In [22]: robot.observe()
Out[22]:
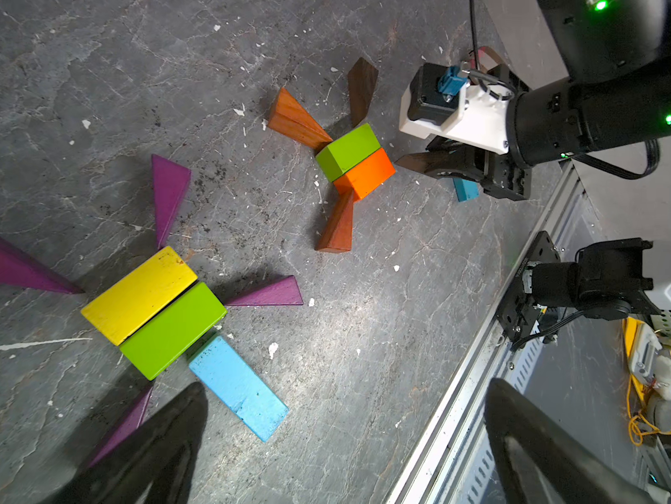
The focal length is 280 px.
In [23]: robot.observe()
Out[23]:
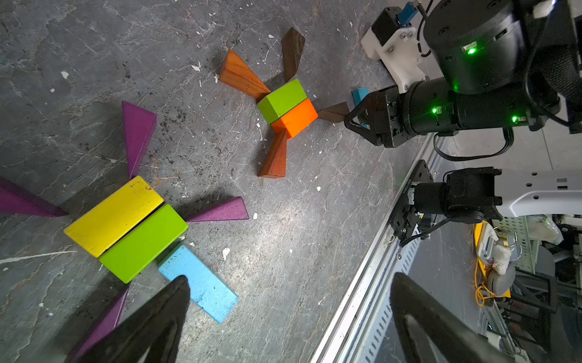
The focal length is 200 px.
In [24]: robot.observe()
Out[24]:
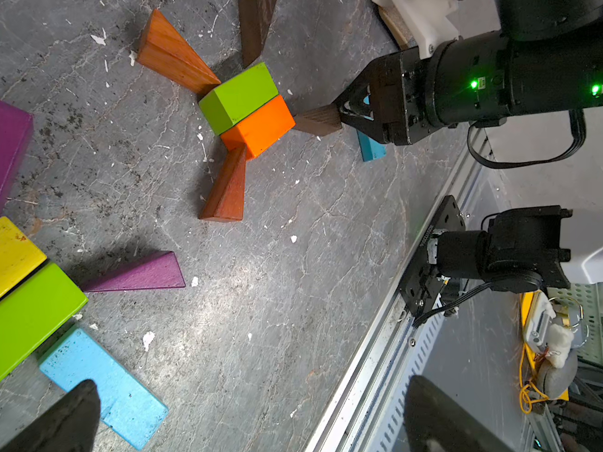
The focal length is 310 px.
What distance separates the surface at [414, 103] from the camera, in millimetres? 258 millimeters
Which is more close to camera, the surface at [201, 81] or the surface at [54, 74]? the surface at [54, 74]
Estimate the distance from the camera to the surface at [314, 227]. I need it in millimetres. 334 millimeters
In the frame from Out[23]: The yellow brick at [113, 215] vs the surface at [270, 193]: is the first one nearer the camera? yep
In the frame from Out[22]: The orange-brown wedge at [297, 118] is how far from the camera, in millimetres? 253 millimeters
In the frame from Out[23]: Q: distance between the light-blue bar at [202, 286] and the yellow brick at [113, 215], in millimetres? 101 millimeters
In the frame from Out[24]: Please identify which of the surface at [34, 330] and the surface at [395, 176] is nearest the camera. the surface at [34, 330]
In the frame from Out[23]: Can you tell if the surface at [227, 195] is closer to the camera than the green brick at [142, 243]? nope
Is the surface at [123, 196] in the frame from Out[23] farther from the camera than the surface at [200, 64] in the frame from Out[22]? nope
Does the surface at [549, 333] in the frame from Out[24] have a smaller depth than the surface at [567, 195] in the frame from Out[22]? nope
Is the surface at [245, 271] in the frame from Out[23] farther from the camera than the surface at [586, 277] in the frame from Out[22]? nope
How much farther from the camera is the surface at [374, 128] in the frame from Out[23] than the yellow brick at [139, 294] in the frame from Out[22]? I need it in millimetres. 72 millimeters
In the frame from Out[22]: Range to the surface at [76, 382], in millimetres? 194 millimeters
